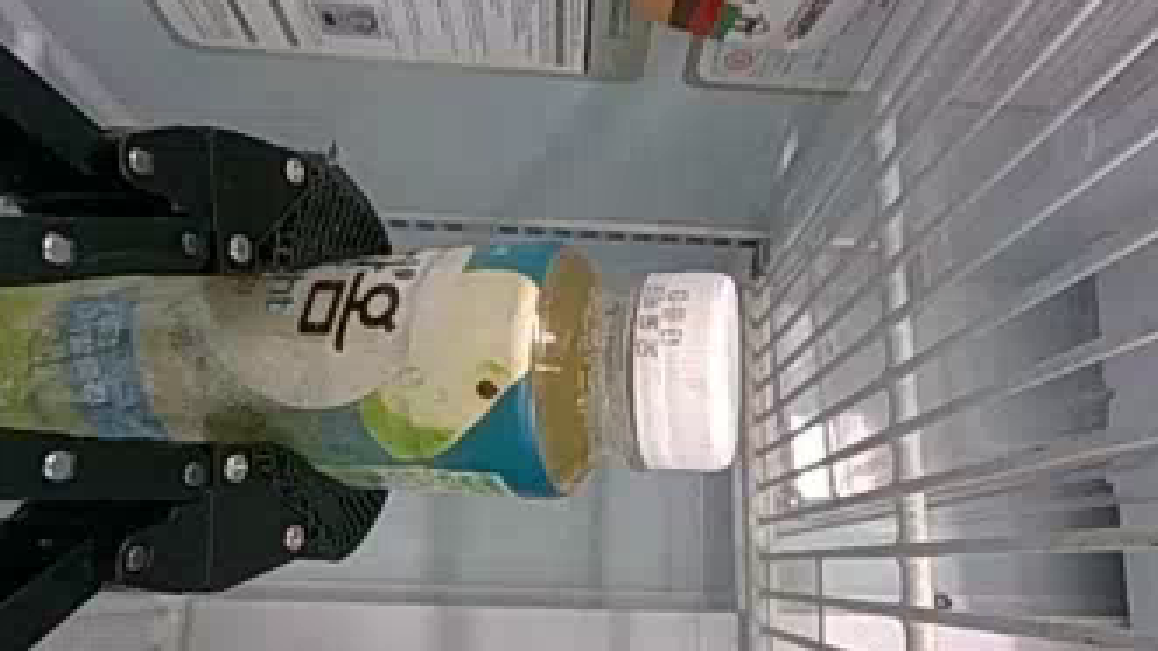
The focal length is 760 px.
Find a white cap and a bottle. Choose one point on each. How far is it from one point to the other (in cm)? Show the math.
White cap: at (683, 327), depth: about 13.6 cm
Bottle: at (449, 369), depth: about 13.4 cm
Gap in the image plane: about 4.2 cm
Depth gap = 13.6 - 13.4 = 0.2 cm
Distance = sqrt(gap in the image plane^2 + depth gap^2) = sqrt(4.2^2 + 0.2^2) = 4.2 cm
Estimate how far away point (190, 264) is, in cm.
12.8
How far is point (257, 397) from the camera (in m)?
0.14
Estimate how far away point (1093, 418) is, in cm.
41.6
